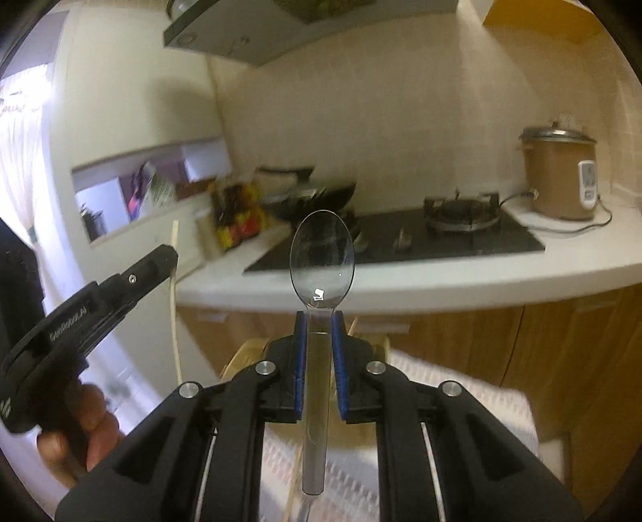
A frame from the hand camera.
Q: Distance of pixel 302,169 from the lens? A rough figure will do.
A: 71 cm.
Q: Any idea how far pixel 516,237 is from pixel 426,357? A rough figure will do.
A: 32 cm.
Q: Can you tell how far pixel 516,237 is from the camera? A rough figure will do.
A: 41 cm.
